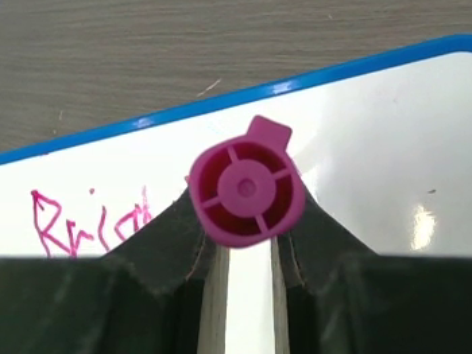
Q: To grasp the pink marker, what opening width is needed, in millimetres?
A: 17
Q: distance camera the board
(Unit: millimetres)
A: 185
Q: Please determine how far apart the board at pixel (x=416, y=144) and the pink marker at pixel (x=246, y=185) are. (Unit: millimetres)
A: 117
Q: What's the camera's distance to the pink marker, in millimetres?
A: 83
